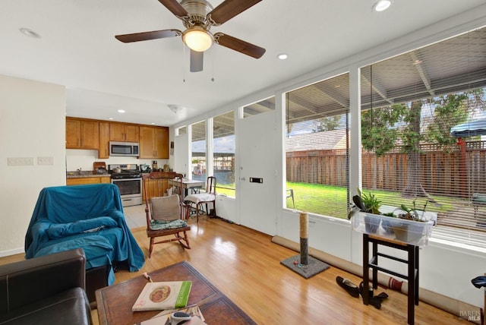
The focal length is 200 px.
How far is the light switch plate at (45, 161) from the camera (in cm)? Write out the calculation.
Edges: (36, 160), (53, 160)
Real size ~ 24.9 cm
Apparent size = 53 - 36 = 17 px
Depth = focal length * real size / apparent size = 200 * 24.9 / 17 = 292.9 cm
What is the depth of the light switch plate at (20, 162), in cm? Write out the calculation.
Edges: (6, 161), (33, 161)
Real size ~ 38.7 cm
Apparent size = 33 - 6 = 27 px
Depth = focal length * real size / apparent size = 200 * 38.7 / 27 = 286.7 cm
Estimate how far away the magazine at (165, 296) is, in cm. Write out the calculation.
Edges: (132, 310), (191, 282)
Real size ~ 38.9 cm
Apparent size = sqrt((191 - 132)**2 + (310 - 282)**2) = 65 px
Depth = focal length * real size / apparent size = 200 * 38.9 / 65 = 119.7 cm
